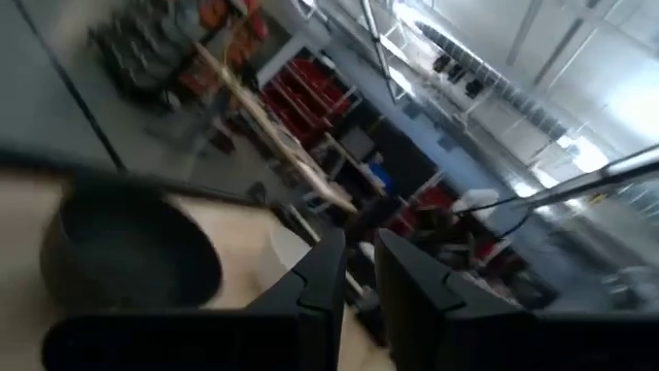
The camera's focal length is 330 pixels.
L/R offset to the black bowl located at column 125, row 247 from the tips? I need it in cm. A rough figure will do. Left 21 cm
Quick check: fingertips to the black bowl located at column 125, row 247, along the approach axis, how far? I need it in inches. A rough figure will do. 7 in
